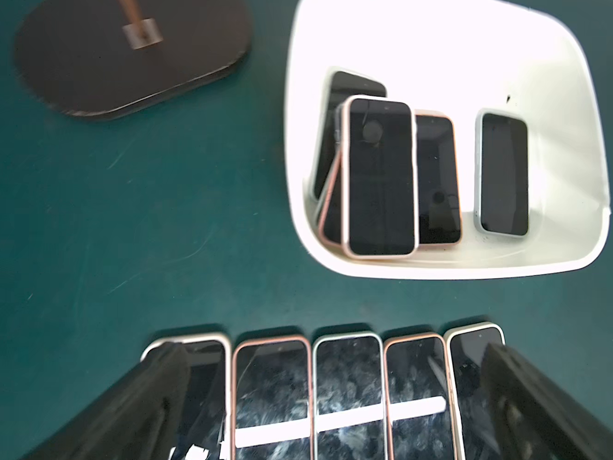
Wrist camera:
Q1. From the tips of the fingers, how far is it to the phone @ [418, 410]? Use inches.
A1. From the end effector fingertips to the phone @ [418, 410] it is 11.7 inches.

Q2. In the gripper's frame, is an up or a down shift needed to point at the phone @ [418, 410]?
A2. For pointing at the phone @ [418, 410], the required vertical shift in the gripper's frame is down.

